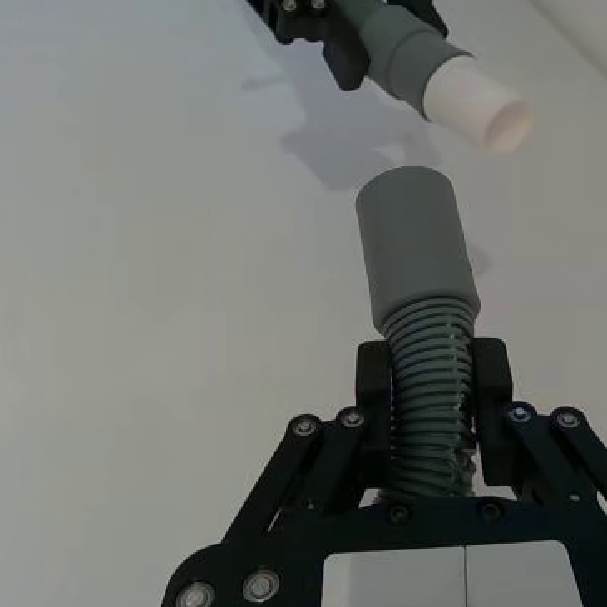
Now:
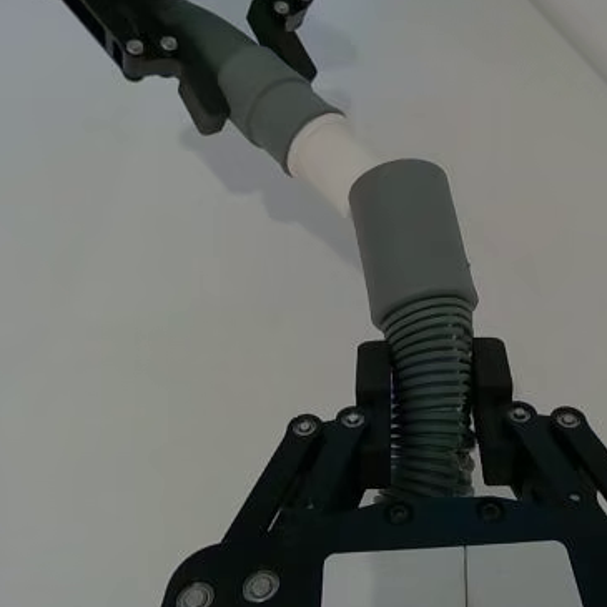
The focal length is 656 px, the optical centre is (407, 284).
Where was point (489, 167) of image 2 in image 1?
[549, 180]
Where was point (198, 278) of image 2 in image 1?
[306, 266]
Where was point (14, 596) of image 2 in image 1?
[179, 515]
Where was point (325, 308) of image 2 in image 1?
hidden
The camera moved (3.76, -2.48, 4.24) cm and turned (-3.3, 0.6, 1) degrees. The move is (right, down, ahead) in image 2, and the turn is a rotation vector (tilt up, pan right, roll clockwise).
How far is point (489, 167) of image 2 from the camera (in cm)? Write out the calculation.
Same point in image 1: (549, 180)
Lens distortion: small
With the camera's turn undone = (549, 180) rotated by (3.3, -0.6, -1) degrees = (541, 139)
Disparity in x = 541 - 489 = 52 px
Pixels from centre = 541 - 407 = 134 px
Depth = (focal length × move right - pixels from centre × move ahead) / disparity = (656 × 3.76 - 134 × 4.24) / 52 = (2466.56 - 568.16) / 52 = 1898.4 / 52 = 36.5 cm
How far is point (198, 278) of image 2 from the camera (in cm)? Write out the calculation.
Same point in image 1: (306, 266)
Lens distortion: small
With the camera's turn undone = (306, 266) rotated by (3.3, -0.6, -1) degrees = (298, 230)
Disparity in x = 298 - 198 = 100 px
Pixels from centre = 298 - 407 = -109 px
Depth = (focal length × move right - pixels from centre × move ahead) / disparity = (656 × 3.76 - (-109) × 4.24) / 100 = (2466.56 - (-462.16)) / 100 = 2928.72 / 100 = 29.3 cm
